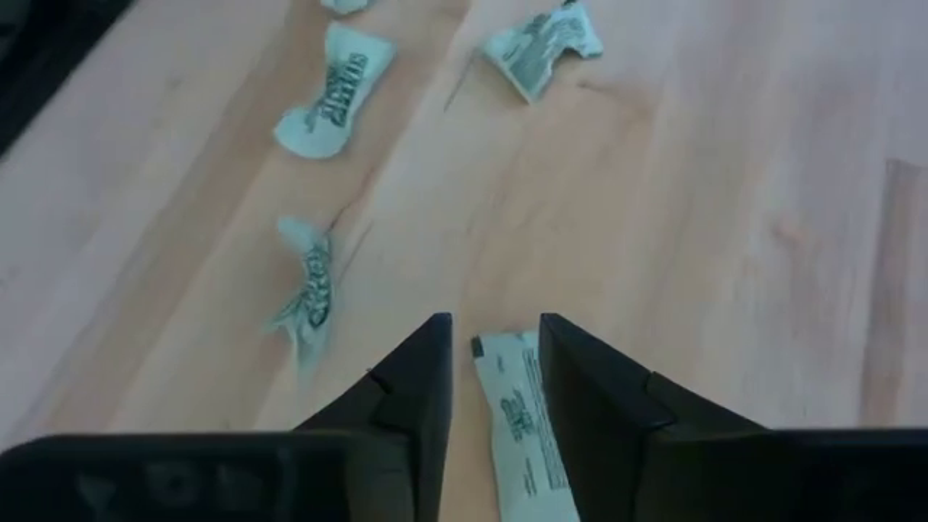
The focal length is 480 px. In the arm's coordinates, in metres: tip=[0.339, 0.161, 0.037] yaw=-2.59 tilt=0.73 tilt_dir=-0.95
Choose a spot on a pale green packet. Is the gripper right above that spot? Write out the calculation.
Pale green packet: pixel (313, 129)
Spot straight below the gripper: (503, 364)
Error right in the image ≈ -0.069 m
Error up in the image ≈ 0.087 m
Image right, in the arm's axes = (cos(yaw), sin(yaw)) = (cos(-2.59), sin(-2.59)) = (-0.852, -0.524)
Image up, in the arm's axes = (-sin(yaw), cos(yaw)) = (0.524, -0.852)
Move = error right × image right + error up × image up = -0.069 × (-0.852, -0.524) + 0.087 × (0.524, -0.852) = (0.104, -0.038) m
Target = tip + move = (0.339, 0.161) + (0.104, -0.038) = (0.443, 0.123) m
Distance to move = √(0.104² + (-0.038)²) = 0.111 m
Lined up (within 0.02 m)? 0.111 ≥ 0.02, so no
